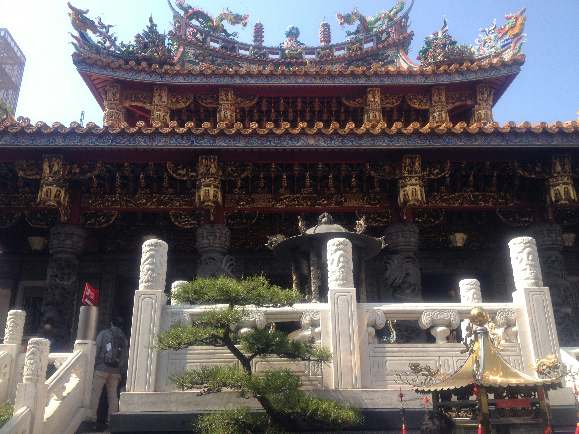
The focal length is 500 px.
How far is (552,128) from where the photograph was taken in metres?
7.93

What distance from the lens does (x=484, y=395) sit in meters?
3.16

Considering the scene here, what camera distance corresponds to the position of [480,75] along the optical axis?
426 inches

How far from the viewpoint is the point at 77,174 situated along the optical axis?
8.45 metres

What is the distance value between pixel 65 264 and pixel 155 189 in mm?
1967

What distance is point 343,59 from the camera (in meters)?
13.3

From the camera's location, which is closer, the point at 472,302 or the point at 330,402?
the point at 330,402

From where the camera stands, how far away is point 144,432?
14.2ft

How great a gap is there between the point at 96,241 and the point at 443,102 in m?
7.99

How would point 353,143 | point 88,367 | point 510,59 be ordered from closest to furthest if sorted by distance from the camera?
point 88,367
point 353,143
point 510,59

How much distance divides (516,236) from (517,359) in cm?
436

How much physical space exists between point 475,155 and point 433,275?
123 inches

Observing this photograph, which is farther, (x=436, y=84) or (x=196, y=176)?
(x=436, y=84)

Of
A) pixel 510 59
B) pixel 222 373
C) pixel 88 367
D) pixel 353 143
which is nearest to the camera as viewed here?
pixel 222 373

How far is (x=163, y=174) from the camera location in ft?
29.1

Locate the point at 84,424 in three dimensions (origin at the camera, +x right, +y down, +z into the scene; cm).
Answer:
(-219, 221, 533)

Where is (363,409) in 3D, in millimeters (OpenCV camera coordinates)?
(654, 1700, 4406)

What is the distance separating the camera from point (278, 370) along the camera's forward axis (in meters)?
4.20

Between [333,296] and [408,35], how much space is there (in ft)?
34.5

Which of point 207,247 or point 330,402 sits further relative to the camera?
point 207,247

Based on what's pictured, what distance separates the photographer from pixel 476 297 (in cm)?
589

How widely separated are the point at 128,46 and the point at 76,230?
5330 millimetres

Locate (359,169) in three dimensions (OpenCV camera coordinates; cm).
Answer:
(123, -84, 884)
